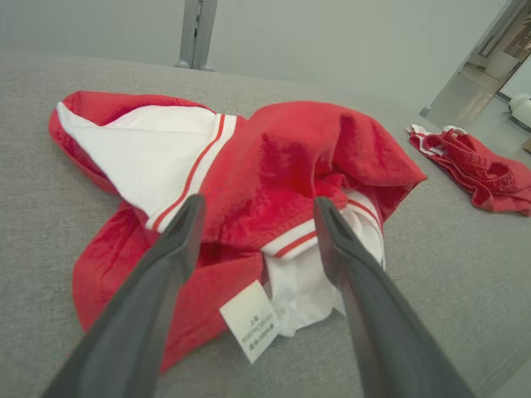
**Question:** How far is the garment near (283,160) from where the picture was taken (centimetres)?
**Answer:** Approx. 16.4 cm.

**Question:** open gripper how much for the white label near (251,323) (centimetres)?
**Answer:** Approx. 2.6 cm.

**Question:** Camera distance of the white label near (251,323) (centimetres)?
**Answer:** Approx. 13.9 cm.

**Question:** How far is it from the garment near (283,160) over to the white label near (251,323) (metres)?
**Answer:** Approx. 0.093 m.

